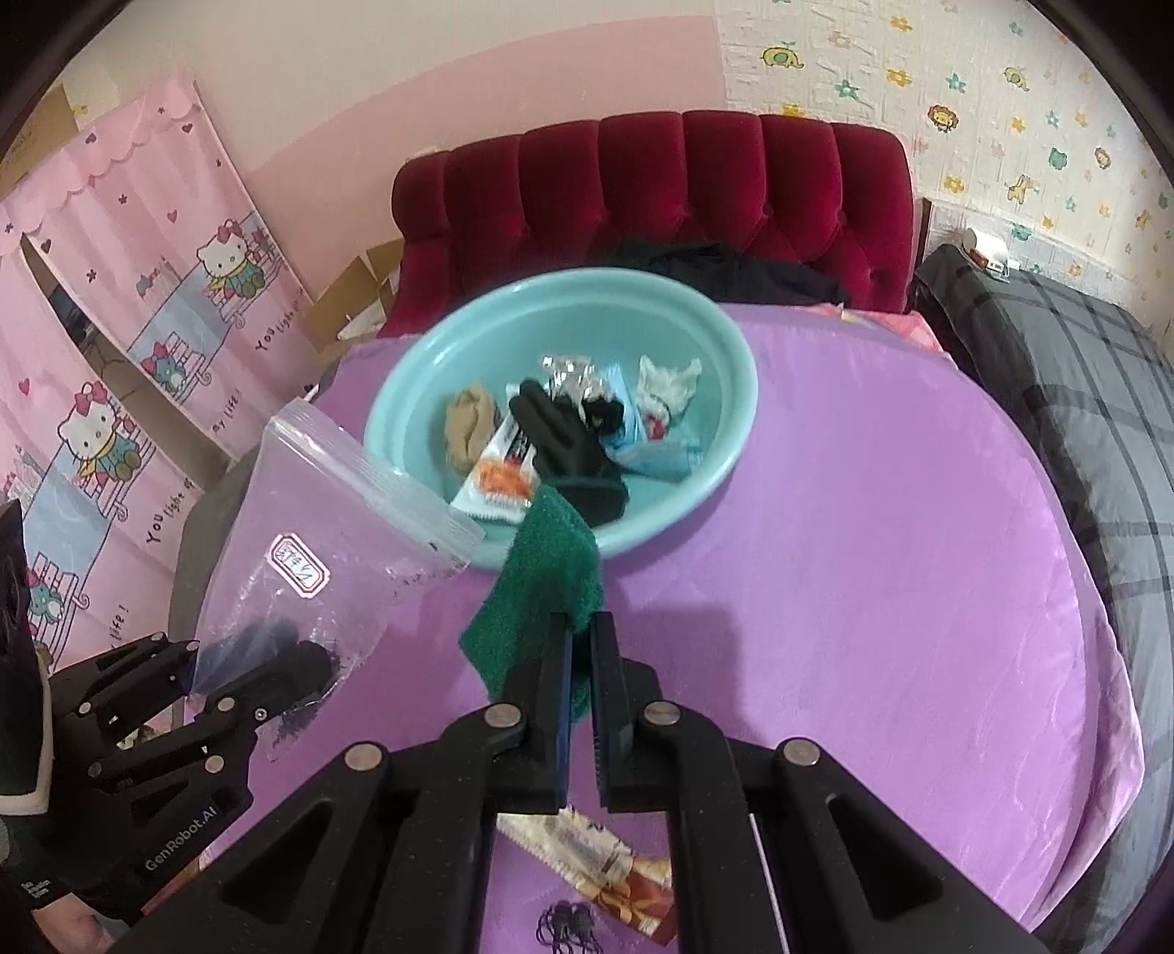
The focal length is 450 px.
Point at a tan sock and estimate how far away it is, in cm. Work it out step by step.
Position in the image: (469, 425)
Edge pixels: (446, 459), (487, 391)
Apparent size = √((487 − 446)² + (459 − 391)²) = 79 px
True size ≈ 6.2 cm
Distance from the camera = focal length × true size ÷ apparent size = 450 × 6.2 ÷ 79 = 35.3 cm
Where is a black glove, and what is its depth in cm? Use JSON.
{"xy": [565, 448], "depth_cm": 31.3}
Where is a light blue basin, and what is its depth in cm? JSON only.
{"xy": [720, 352], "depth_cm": 28.5}
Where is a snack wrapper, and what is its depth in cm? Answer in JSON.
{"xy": [602, 859], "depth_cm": 18.6}
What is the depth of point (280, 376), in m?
1.169
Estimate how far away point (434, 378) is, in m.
0.350
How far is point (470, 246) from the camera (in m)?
0.928
